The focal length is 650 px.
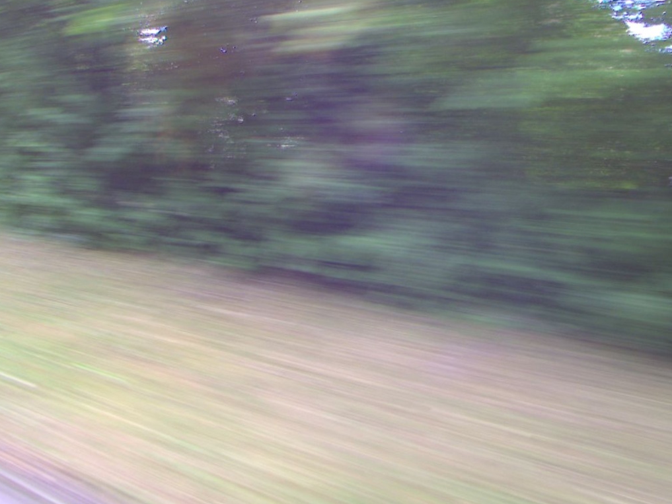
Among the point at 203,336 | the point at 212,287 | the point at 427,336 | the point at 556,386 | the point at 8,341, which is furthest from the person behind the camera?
the point at 212,287

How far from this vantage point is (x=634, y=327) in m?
4.20

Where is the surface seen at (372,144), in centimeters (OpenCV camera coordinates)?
(37, -100, 634)

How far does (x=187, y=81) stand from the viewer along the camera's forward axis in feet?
19.5

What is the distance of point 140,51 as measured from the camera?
579 cm

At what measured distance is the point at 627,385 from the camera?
3.88 metres

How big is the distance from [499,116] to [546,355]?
222 cm

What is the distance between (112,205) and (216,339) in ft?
11.4

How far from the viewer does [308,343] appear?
4.99 metres

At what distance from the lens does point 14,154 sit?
8969mm

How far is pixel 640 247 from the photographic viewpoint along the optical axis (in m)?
4.01

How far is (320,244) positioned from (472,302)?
1505 mm

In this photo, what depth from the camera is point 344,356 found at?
4717 mm

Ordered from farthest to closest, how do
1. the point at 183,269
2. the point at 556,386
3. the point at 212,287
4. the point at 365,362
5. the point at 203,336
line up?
the point at 183,269 > the point at 212,287 > the point at 203,336 > the point at 365,362 > the point at 556,386

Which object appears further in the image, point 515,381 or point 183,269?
point 183,269

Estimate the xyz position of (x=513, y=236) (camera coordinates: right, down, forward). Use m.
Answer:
(1.63, -0.13, 5.88)

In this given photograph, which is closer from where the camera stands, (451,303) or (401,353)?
(401,353)

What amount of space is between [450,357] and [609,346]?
42.3 inches

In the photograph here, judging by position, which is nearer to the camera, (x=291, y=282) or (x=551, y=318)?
(x=551, y=318)

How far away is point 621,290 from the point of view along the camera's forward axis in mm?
4000

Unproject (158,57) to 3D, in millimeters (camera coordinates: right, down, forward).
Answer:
(-1473, -1572, 5641)

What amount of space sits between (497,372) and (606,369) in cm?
70

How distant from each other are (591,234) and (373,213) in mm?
1924
